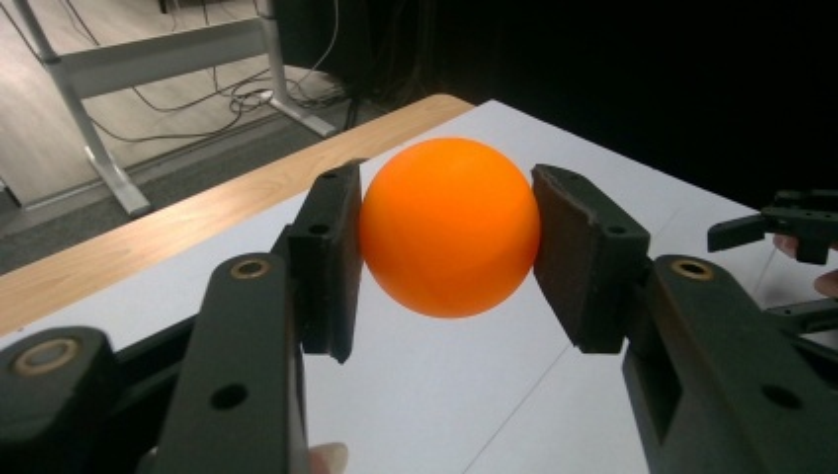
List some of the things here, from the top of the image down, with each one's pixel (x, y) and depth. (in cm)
metal table frame: [82, 76], 143.6 cm
black cable: [238, 103], 212.5 cm
black cable: [350, 119], 203.1 cm

